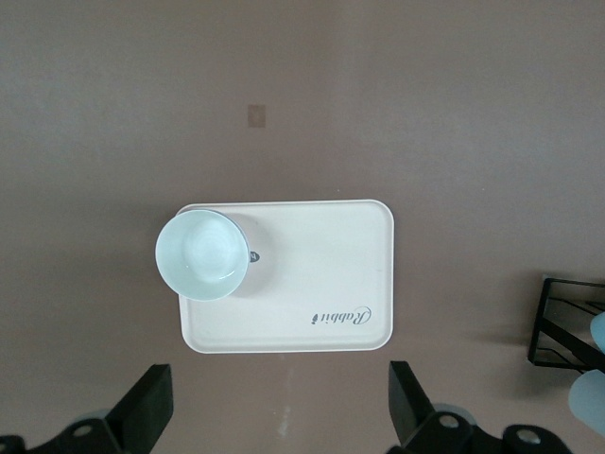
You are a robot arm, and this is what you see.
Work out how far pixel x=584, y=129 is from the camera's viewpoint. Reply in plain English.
The camera depth at pixel x=584, y=129 is 48.8 centimetres.
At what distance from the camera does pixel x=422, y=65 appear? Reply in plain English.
In camera coordinates, pixel x=422, y=65 has a depth of 47.9 centimetres.
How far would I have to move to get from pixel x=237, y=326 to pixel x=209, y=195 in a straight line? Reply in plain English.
Taking depth into account, pixel x=237, y=326 and pixel x=209, y=195 are 19.5 centimetres apart.
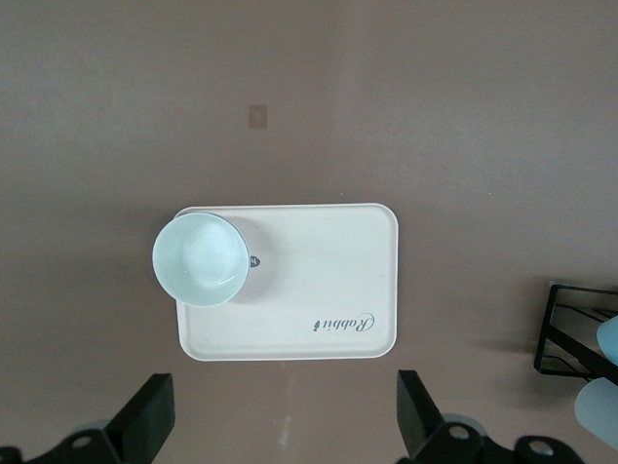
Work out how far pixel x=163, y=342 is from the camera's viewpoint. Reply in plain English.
The camera depth at pixel x=163, y=342 is 54.1 centimetres.
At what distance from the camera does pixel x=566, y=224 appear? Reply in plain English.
In camera coordinates, pixel x=566, y=224 has a depth of 51.2 centimetres.
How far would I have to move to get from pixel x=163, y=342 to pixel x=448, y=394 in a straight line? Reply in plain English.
Taking depth into account, pixel x=163, y=342 and pixel x=448, y=394 are 42.4 centimetres apart.
